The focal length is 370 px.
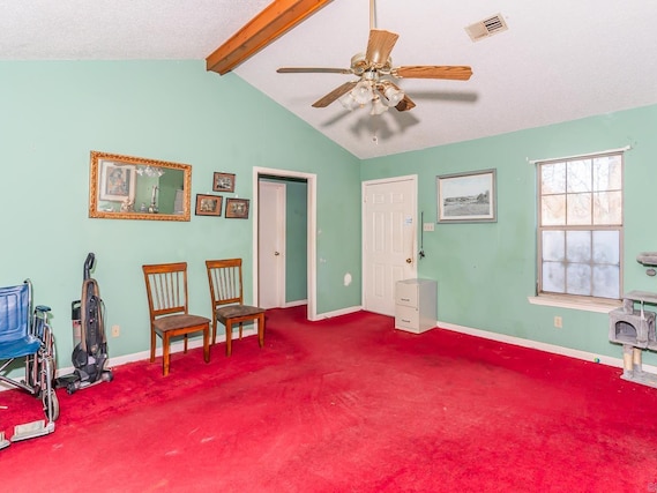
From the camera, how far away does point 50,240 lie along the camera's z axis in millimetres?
3160

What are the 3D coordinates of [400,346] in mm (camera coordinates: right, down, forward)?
(788, 1103, 4080)

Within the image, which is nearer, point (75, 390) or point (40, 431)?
point (40, 431)

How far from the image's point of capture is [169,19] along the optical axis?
9.64ft

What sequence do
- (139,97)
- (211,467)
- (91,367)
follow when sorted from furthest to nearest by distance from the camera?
1. (139,97)
2. (91,367)
3. (211,467)

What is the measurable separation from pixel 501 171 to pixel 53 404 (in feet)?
15.1

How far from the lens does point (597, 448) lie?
7.11 feet

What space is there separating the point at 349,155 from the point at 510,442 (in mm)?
4265

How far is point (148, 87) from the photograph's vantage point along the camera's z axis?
3.62m

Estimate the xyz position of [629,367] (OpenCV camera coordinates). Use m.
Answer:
(2.59, 1.04, 3.17)

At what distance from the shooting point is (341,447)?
7.23 ft

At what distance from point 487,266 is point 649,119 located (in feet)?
6.56

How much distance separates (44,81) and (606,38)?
4374 mm

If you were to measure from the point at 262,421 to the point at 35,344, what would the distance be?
1633mm

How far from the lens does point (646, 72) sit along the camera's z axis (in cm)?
289

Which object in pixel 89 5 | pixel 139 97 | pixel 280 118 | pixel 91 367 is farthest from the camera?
pixel 280 118

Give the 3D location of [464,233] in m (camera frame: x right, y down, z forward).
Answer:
(1.69, -0.16, 4.59)

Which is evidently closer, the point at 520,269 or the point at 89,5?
the point at 89,5

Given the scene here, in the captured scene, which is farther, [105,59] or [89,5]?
[105,59]

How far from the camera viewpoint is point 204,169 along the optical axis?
4.05 m

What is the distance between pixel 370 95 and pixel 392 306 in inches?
147

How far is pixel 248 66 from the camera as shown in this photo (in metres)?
4.05

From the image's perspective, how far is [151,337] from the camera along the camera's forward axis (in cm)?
364
